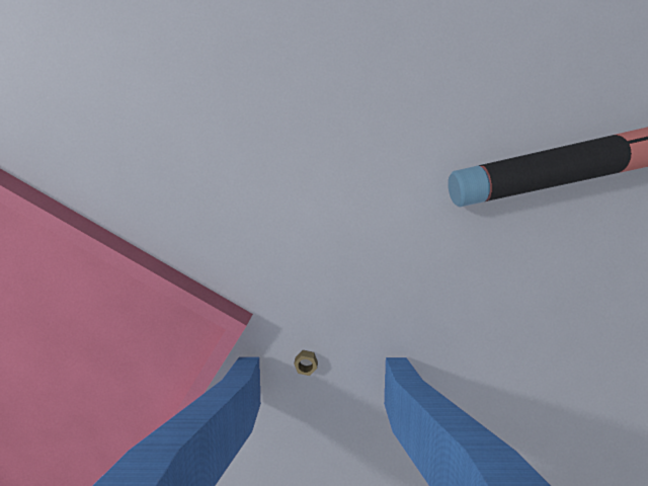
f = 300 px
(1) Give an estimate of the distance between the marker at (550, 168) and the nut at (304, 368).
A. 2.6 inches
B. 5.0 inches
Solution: B. 5.0 inches
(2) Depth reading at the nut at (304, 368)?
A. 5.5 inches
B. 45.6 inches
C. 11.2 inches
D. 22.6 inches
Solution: A. 5.5 inches
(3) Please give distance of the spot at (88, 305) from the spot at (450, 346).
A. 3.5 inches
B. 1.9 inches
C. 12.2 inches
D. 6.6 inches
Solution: D. 6.6 inches
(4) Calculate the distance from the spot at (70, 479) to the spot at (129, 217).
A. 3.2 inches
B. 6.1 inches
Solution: B. 6.1 inches
